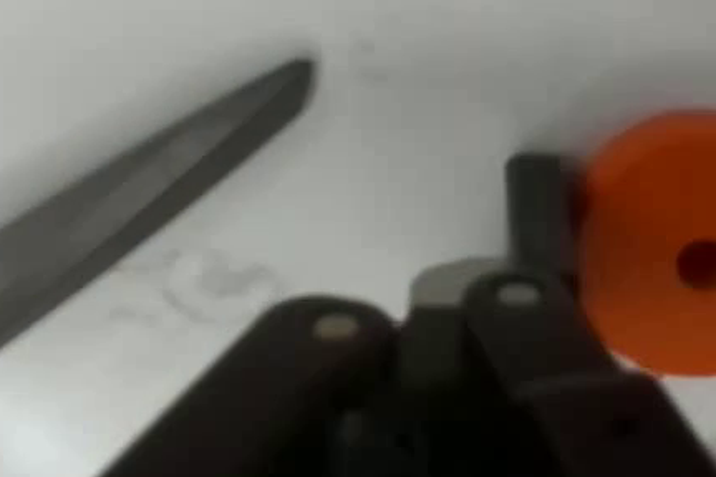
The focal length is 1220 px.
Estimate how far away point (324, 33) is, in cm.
16.3
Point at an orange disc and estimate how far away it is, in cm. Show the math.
Pixel: (705, 234)
Opposite edges: (706, 113), (706, 375)
Size in the image = 375 − 113 = 262 px
Real size ≈ 3.6 cm
Distance = focal length × real size / size in the image = 1220 × 3.6 / 262 = 16.8 cm
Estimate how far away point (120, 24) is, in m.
0.163
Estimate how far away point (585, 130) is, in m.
0.167
